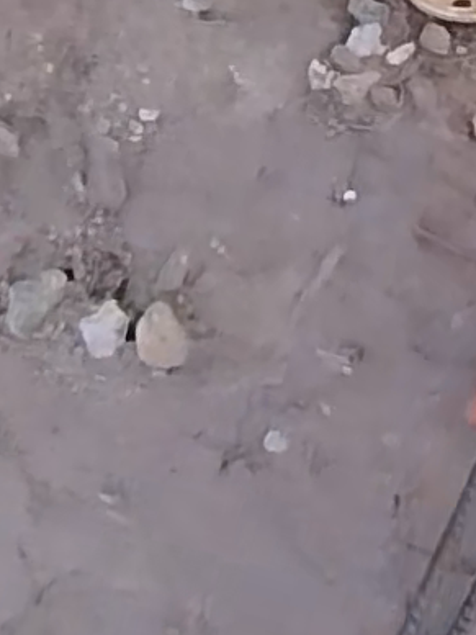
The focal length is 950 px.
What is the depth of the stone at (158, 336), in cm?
63.8
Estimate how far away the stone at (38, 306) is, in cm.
65.2
